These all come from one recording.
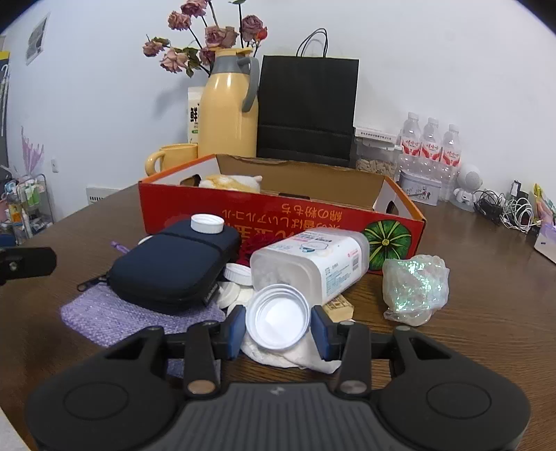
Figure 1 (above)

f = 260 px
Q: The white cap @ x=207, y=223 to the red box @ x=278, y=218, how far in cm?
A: 7.4 cm.
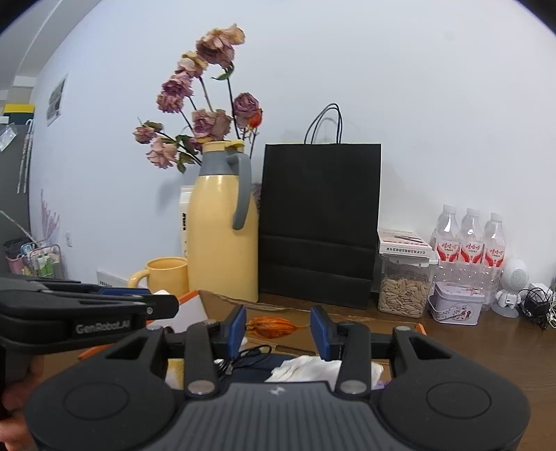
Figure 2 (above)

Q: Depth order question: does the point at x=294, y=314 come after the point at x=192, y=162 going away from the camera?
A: No.
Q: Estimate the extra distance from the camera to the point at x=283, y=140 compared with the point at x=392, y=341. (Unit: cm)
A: 52.4 cm.
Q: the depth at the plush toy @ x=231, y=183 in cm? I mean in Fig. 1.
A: 34.2 cm.
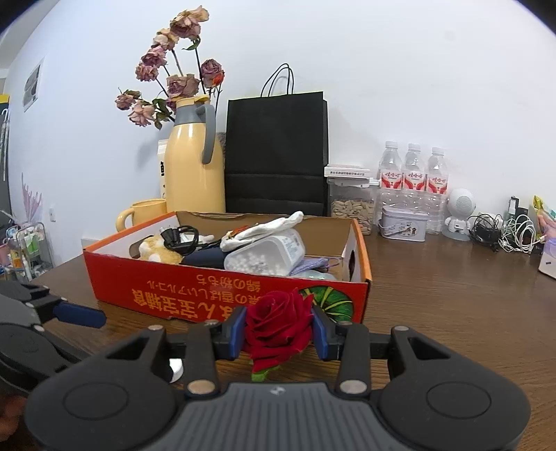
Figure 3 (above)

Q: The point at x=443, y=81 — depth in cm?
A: 47.8 cm.
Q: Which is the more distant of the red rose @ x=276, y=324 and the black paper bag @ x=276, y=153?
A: The black paper bag.
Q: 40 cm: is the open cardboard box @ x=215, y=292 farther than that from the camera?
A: No.
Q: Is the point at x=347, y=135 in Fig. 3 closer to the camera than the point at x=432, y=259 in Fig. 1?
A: No.
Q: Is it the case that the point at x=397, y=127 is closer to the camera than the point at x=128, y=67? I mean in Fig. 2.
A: Yes.
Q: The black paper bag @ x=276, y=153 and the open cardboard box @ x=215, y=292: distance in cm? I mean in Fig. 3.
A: 45.4 cm.
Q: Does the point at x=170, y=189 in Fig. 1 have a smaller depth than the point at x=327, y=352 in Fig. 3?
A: No.
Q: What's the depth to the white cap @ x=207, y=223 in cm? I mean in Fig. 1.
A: 21.6 cm.
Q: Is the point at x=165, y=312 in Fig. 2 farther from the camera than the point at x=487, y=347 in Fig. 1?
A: No.
